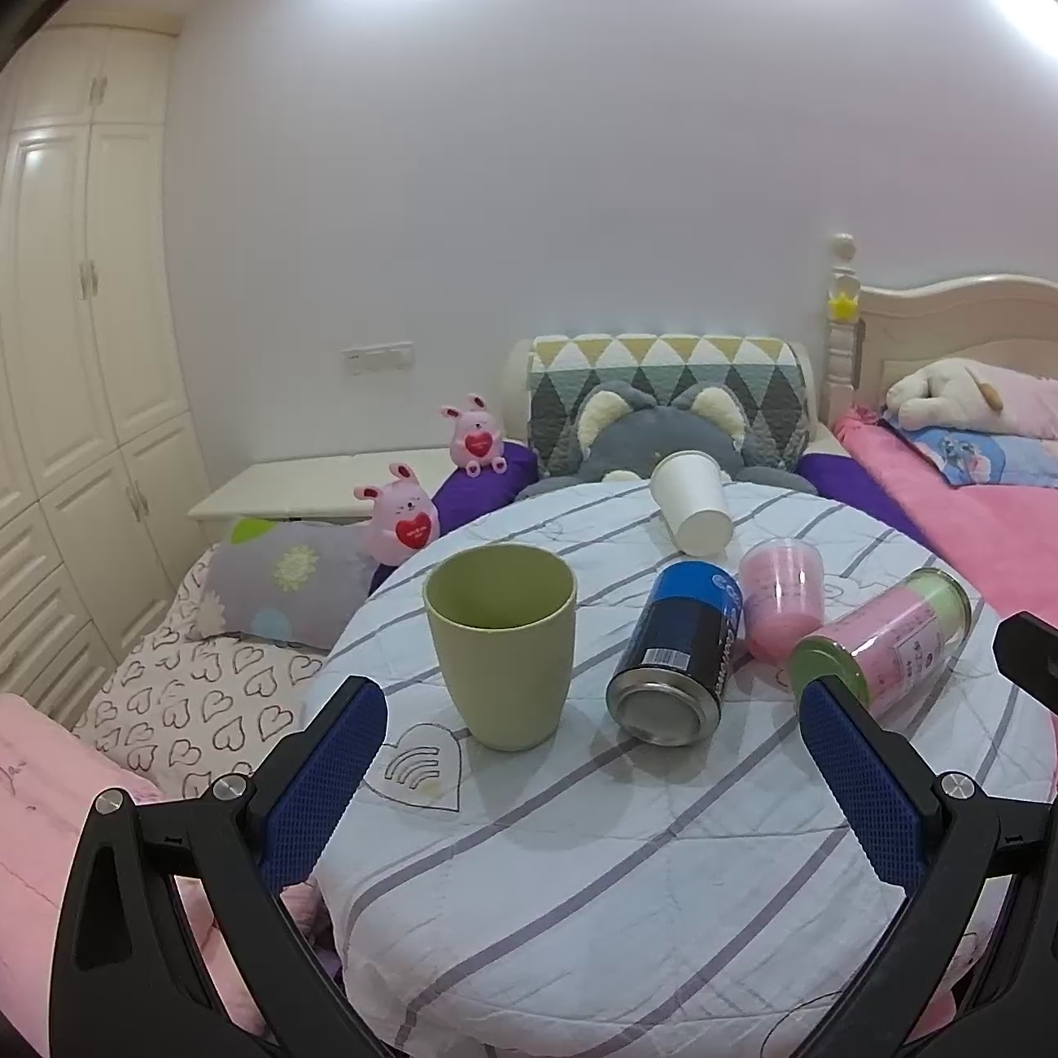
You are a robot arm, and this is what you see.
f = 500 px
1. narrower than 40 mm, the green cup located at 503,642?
no
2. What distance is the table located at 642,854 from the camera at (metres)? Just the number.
0.208
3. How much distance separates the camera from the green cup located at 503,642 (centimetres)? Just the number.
21.9
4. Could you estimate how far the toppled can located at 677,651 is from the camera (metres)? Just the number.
0.255
